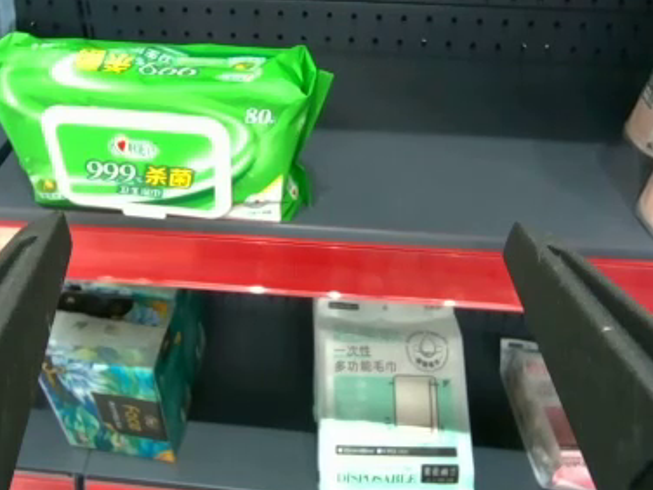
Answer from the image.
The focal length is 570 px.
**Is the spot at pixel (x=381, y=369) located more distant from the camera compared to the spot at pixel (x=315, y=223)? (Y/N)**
Y

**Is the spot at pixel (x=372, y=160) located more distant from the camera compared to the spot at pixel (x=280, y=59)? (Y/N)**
Y

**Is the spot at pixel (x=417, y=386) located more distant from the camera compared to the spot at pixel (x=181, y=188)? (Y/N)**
Y

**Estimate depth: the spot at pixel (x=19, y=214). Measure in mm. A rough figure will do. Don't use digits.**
Three hundred sixty-seven millimetres

